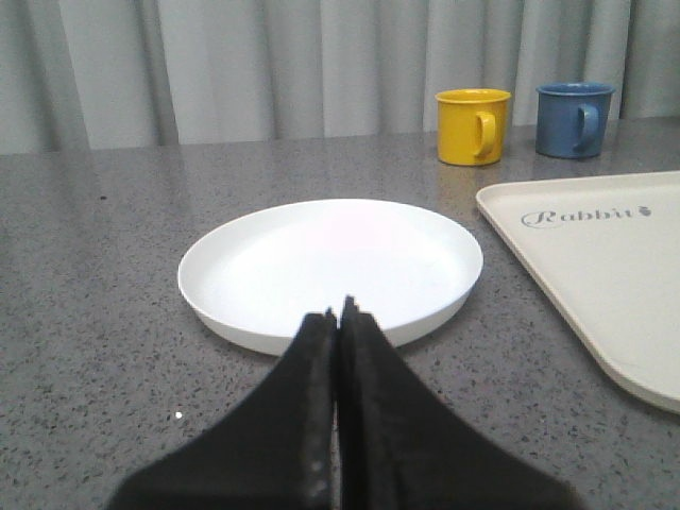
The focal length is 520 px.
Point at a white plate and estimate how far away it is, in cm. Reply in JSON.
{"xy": [277, 265], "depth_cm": 36.5}
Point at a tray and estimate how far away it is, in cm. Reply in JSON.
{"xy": [596, 239], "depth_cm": 36.9}
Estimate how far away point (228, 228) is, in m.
0.384
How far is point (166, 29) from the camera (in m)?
0.663
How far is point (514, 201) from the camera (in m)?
0.449
